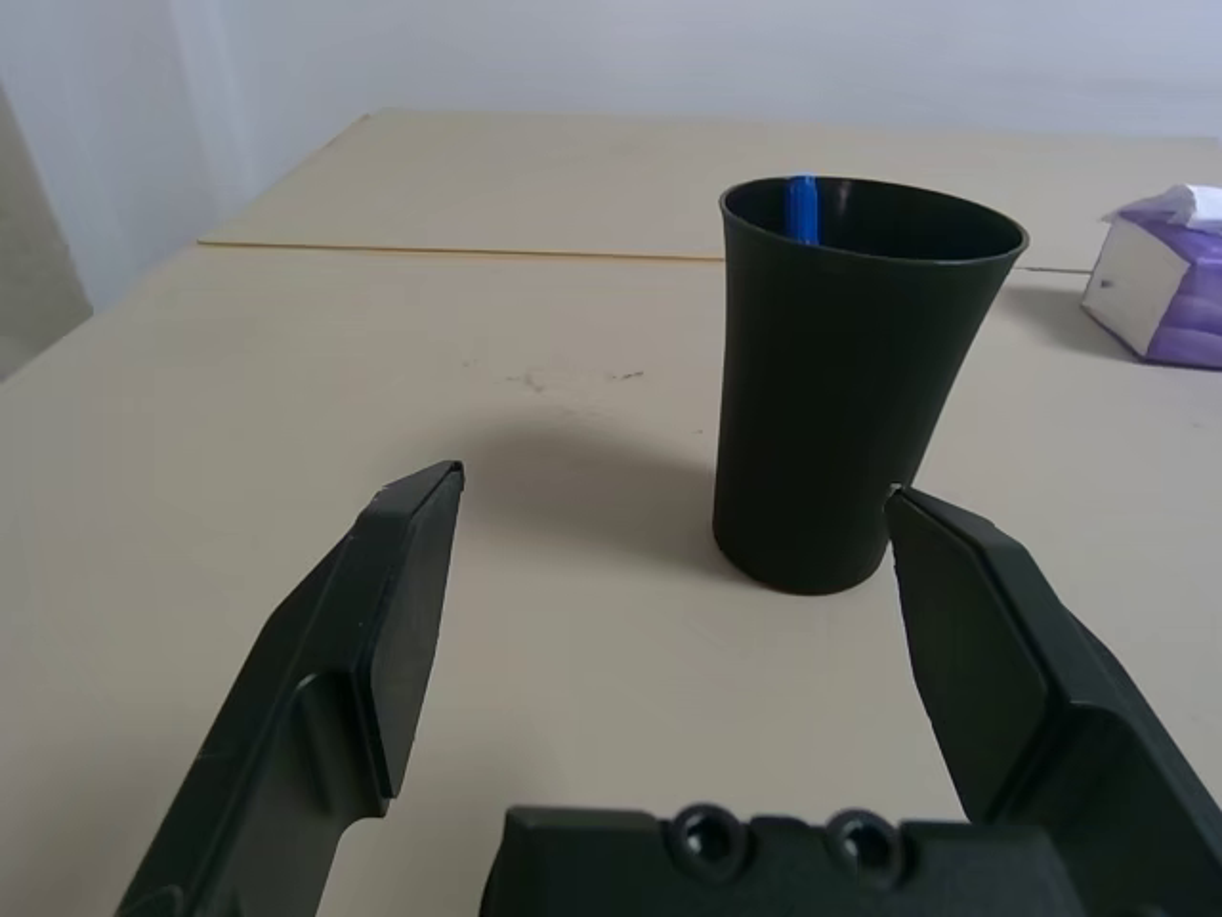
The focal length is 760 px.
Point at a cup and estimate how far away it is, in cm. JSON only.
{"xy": [860, 381], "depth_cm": 20.0}
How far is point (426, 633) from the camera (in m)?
0.107
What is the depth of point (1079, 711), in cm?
7.6
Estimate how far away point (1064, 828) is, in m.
0.080
